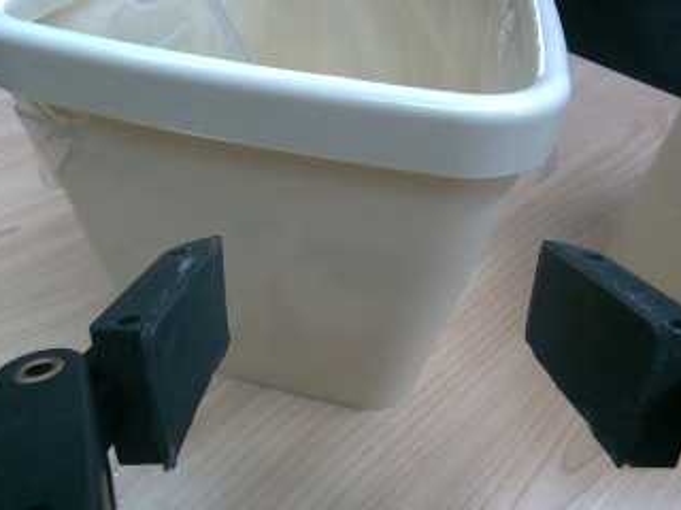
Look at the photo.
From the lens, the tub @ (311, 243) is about 137 millimetres away.
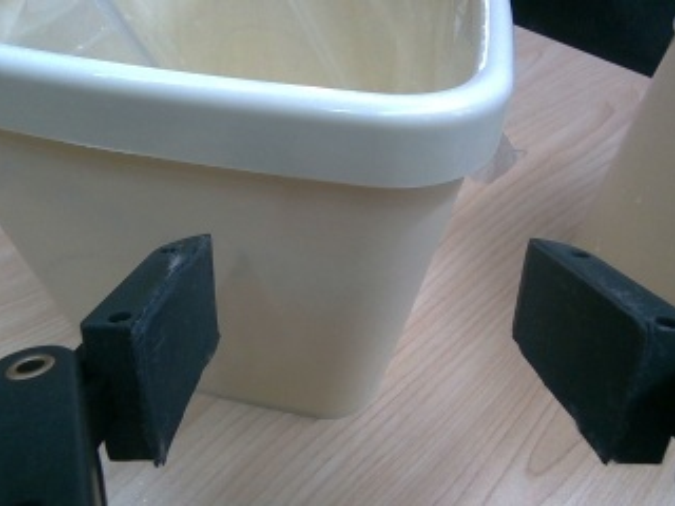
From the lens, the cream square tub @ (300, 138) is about 91 millimetres away.
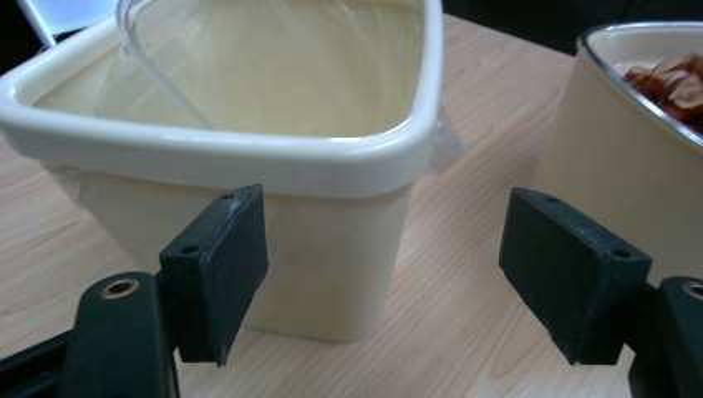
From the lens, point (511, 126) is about 363 millimetres away.
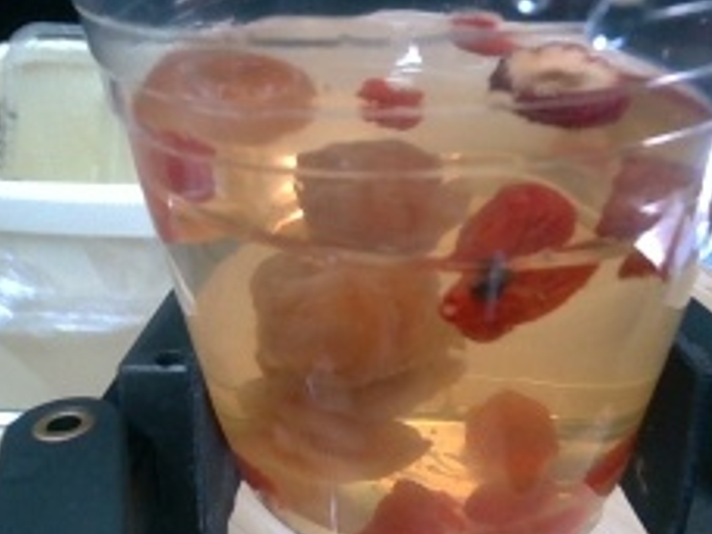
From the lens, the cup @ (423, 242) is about 55 millimetres away.
